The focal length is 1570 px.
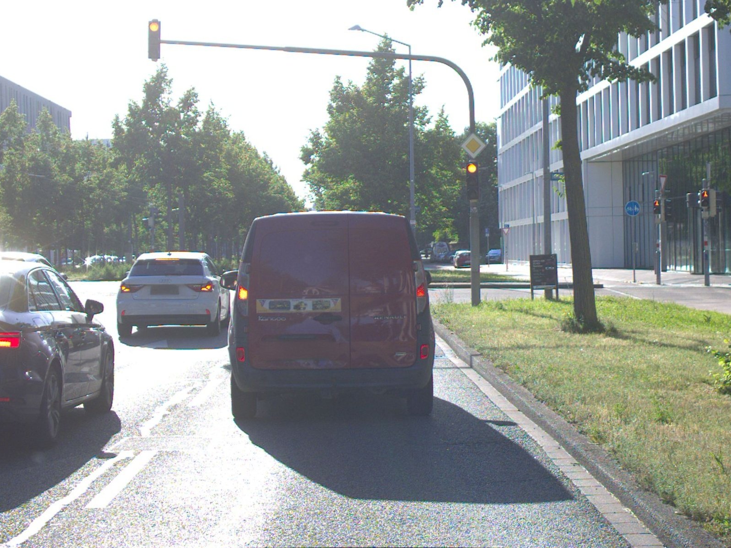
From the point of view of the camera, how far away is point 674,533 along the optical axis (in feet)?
25.6

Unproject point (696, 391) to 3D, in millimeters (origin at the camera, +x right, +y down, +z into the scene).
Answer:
(3169, 1117, 14955)

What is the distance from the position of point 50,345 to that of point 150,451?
3.77ft

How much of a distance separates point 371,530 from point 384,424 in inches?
190

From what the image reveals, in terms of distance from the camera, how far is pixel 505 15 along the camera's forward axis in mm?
24987

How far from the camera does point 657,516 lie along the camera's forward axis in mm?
8278

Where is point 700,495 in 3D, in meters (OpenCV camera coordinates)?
(1.82, 1.20, 8.53)

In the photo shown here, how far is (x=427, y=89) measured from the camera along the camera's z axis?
78.0m

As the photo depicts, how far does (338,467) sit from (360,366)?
2253mm

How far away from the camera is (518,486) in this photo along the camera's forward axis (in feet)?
32.6

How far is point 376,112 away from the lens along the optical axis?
252ft

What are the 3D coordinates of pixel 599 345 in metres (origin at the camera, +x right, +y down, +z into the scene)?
(3.08, 0.94, 20.63)

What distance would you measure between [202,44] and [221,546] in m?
26.8

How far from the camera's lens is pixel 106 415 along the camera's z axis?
45.4ft

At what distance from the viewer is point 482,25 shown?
2489 cm

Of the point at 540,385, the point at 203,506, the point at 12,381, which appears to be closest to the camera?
the point at 203,506

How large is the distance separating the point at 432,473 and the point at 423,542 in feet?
8.23

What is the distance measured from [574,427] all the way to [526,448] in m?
0.69

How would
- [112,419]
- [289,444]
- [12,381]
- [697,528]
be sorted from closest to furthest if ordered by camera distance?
[697,528] < [12,381] < [289,444] < [112,419]

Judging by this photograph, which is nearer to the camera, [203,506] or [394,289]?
[203,506]

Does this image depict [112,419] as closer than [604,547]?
No

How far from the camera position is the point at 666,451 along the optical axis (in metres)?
10.3
